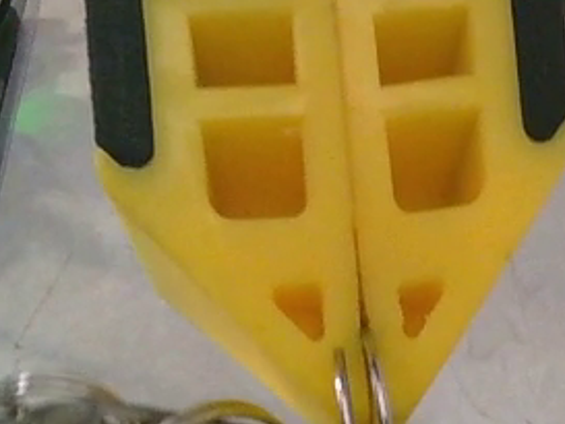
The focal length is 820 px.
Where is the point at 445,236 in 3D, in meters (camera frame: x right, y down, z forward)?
(0.017, 0.003, 0.084)

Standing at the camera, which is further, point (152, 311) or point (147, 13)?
point (152, 311)

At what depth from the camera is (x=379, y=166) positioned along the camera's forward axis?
3.29 inches

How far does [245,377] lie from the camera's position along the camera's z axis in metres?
0.35

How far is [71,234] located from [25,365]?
0.07m

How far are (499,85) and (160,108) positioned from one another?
35mm

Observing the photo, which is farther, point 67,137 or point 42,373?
point 67,137

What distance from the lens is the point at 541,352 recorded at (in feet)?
1.09

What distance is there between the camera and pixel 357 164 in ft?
0.28

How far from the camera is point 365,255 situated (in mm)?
84

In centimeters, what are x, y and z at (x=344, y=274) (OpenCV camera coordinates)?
(0.7, 0.6, 8.3)

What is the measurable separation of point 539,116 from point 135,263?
0.33 meters

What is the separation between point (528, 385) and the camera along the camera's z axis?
0.33 m

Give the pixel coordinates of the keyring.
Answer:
(346, 402)

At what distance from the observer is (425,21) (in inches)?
3.36

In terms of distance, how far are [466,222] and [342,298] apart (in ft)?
0.05

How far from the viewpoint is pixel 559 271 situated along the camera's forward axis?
1.176 feet

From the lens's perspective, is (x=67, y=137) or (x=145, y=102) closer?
(x=145, y=102)
